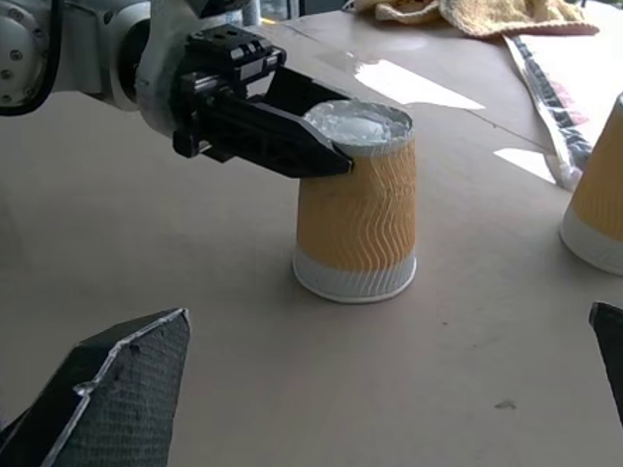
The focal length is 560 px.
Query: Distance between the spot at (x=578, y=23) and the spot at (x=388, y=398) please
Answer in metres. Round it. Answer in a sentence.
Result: The distance separating the spot at (x=578, y=23) and the spot at (x=388, y=398) is roughly 0.53 m.
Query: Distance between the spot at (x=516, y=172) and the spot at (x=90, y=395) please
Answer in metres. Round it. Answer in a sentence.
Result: The distance separating the spot at (x=516, y=172) and the spot at (x=90, y=395) is roughly 0.38 m.
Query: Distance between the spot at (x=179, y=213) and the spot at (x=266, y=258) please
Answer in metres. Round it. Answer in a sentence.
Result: The distance separating the spot at (x=179, y=213) and the spot at (x=266, y=258) is roughly 0.08 m.
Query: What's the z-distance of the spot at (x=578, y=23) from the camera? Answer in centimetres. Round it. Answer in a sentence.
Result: From the viewpoint of this photo, the spot at (x=578, y=23) is 59 cm away.
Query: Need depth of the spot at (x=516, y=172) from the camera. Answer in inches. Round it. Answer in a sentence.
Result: In camera coordinates, the spot at (x=516, y=172) has a depth of 15 in.
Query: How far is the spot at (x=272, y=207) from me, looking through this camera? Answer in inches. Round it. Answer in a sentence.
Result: Relative to the camera, the spot at (x=272, y=207) sits at a depth of 15 in.
